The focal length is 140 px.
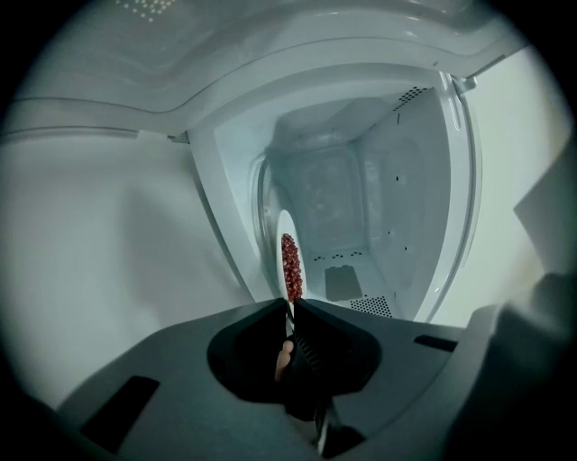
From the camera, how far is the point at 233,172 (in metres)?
0.112

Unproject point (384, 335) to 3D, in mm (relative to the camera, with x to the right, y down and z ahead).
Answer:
(42, 46, 44)

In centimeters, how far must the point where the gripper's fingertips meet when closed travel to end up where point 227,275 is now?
8.1

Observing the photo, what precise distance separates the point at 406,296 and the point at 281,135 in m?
0.322

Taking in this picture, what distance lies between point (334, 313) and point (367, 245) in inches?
12.90

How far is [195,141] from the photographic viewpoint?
90 millimetres

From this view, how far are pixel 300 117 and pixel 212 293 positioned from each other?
0.240 m

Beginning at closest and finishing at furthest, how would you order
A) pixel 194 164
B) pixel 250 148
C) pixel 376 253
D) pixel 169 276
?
pixel 169 276 < pixel 194 164 < pixel 250 148 < pixel 376 253

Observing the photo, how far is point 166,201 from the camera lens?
0.278ft

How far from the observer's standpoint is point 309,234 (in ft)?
1.229

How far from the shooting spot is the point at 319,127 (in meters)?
0.202

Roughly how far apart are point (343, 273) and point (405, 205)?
0.640ft

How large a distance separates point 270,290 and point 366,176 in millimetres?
301

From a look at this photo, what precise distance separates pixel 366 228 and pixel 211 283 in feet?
1.159

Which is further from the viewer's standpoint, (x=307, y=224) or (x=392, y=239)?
(x=307, y=224)

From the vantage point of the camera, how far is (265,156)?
0.588 feet

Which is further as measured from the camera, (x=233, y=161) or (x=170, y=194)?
(x=233, y=161)

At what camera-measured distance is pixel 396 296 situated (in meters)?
0.192

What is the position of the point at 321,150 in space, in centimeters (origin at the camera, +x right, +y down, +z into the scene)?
(7.7, -19.2, 28.9)

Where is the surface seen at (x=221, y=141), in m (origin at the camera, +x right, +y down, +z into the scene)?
(-0.055, -0.073, 0.092)

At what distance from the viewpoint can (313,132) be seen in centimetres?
22.2

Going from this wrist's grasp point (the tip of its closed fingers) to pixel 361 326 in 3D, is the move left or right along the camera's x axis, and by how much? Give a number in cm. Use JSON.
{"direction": "right", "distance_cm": 2.8}

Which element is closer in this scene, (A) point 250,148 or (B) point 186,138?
(B) point 186,138

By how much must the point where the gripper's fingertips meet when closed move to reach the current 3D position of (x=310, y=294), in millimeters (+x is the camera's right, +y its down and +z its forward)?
(37, 78, 155)

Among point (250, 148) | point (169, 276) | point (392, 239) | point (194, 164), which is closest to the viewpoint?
point (169, 276)

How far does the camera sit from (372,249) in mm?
313

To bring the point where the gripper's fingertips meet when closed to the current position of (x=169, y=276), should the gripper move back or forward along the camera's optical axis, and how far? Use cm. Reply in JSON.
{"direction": "back", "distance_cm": 2.9}
